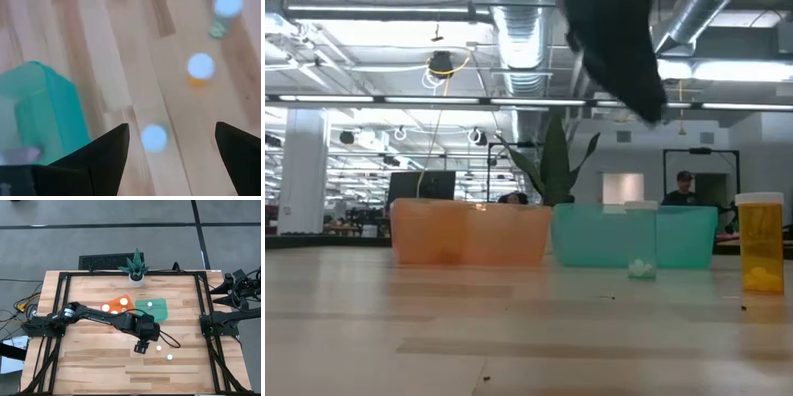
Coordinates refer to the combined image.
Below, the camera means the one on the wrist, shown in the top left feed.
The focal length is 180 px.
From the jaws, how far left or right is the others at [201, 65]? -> 36 mm right or so.
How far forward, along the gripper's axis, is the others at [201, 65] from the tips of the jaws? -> 83 mm forward.
